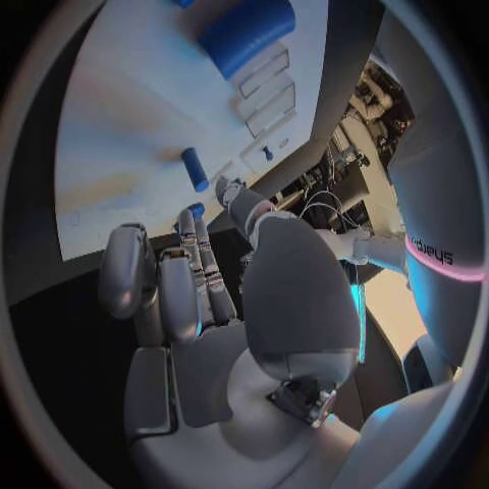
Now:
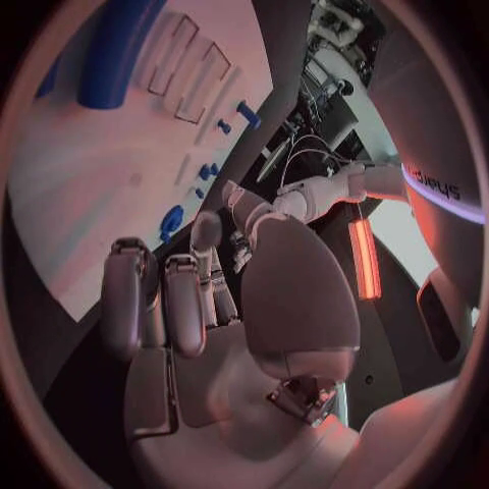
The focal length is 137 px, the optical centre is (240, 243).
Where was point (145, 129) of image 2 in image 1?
[217, 116]
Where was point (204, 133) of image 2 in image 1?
[250, 151]
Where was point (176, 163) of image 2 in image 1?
[220, 163]
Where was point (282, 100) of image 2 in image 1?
[311, 152]
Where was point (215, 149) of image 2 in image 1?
[251, 169]
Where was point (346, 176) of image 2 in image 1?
[353, 238]
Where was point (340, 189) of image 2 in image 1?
[346, 248]
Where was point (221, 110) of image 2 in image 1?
[270, 138]
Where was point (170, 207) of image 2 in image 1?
[196, 202]
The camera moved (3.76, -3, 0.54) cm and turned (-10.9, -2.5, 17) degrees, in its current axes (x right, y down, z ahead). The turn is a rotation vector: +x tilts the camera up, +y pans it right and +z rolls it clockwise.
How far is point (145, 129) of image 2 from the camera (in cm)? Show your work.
Same point in image 1: (217, 116)
Lens distortion: too large to triangulate
Estimated depth ≈ 9.5 cm
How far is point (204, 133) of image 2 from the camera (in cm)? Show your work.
Same point in image 1: (250, 151)
Lens distortion: too large to triangulate
Estimated depth ≈ 18.1 cm
